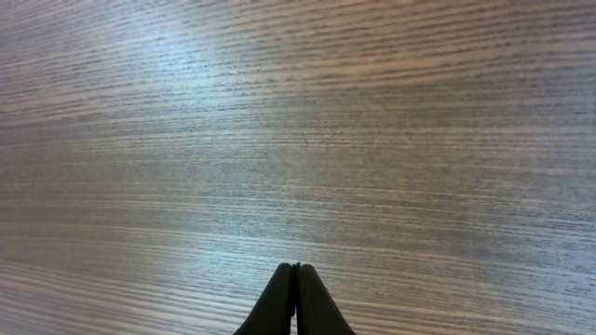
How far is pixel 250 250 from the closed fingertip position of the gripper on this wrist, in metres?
0.096

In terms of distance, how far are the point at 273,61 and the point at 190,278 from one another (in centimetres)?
15.4

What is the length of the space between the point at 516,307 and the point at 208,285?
17.7 cm

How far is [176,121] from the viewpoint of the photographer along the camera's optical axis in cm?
17.7

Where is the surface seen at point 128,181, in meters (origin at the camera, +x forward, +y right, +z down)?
(0.200, -0.111, 0.010)

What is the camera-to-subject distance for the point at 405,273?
6.26 inches

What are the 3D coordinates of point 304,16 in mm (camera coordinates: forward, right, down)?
(140, 5, -70)

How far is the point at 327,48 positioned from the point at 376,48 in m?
0.022

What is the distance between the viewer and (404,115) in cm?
13.9

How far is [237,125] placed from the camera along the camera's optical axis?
165 millimetres

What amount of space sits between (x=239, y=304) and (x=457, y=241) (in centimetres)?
13.9

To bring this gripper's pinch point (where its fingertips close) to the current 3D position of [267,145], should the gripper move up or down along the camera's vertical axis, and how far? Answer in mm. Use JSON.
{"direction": "up", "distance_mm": 46}

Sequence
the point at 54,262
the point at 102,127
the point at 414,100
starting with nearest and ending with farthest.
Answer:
the point at 414,100 → the point at 102,127 → the point at 54,262

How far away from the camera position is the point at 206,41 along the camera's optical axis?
15.8cm

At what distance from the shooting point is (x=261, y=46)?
0.492 feet

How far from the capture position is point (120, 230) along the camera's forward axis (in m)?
0.215

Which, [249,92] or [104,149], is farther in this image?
[104,149]

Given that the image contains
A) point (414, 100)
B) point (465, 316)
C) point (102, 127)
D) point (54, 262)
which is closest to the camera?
point (414, 100)

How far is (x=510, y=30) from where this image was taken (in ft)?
0.389

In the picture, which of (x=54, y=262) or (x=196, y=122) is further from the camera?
(x=54, y=262)

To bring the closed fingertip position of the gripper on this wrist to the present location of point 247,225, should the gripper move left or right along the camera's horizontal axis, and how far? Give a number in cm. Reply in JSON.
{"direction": "left", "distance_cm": 2.8}

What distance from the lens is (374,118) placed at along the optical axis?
0.143m

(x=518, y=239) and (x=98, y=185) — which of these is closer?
(x=518, y=239)

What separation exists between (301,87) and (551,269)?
14.4cm

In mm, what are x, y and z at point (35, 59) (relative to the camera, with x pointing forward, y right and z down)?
(196, -170, -71)

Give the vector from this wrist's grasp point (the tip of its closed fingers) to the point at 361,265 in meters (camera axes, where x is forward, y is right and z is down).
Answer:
(0.071, 0.037, 0.020)

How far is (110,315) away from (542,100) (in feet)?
1.043
